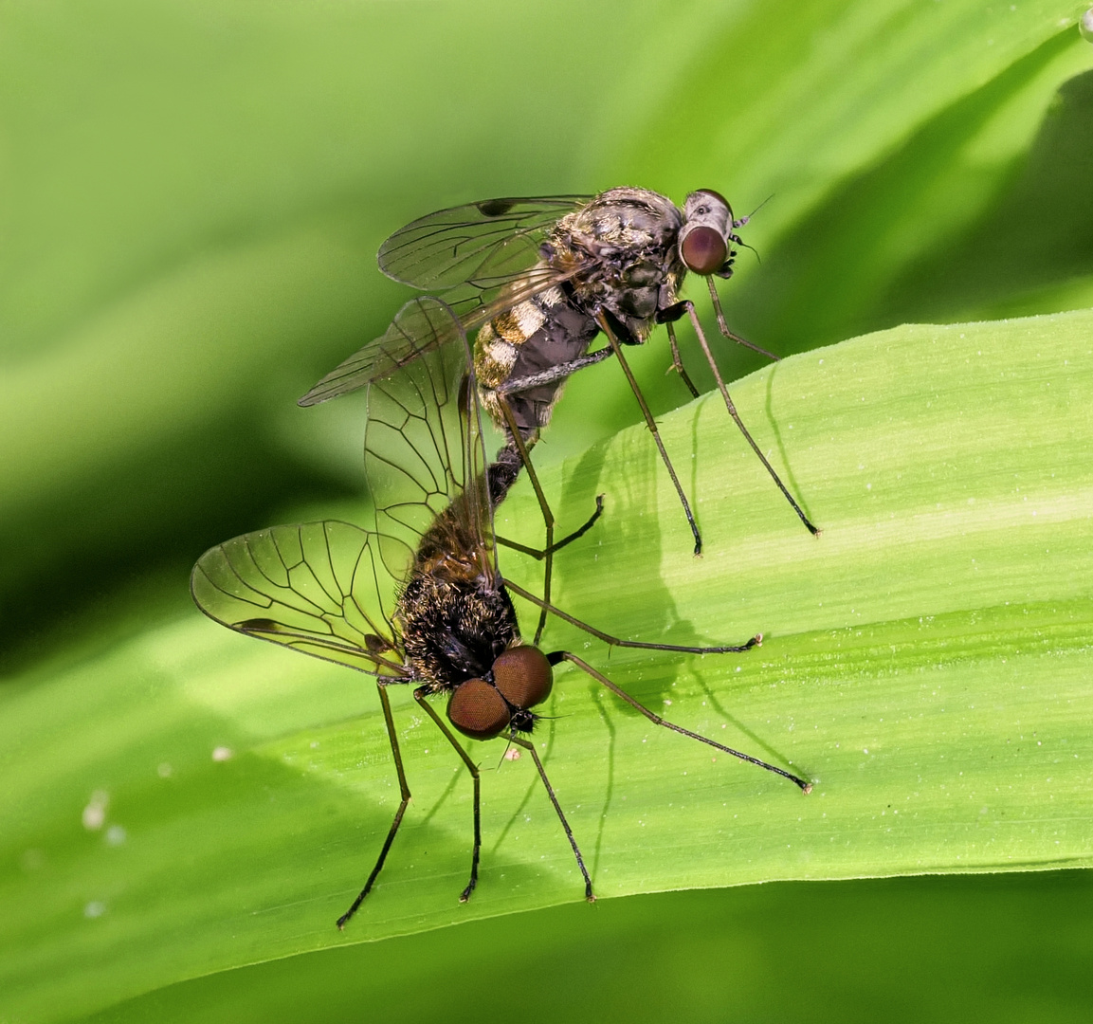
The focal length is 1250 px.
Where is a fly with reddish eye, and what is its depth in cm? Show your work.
Pixel: (418, 582)
Edge pixels: (370, 386), (588, 897)
Size in pixels = √((588 − 370)² + (897 − 386)²) = 556 px
Actual size ≈ 1.1 cm
Depth = focal length × actual size ÷ size in pixels = 1250 × 1.1 ÷ 556 = 2.5 cm
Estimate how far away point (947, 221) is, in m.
0.028
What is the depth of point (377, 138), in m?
0.028
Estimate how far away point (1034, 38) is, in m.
0.026
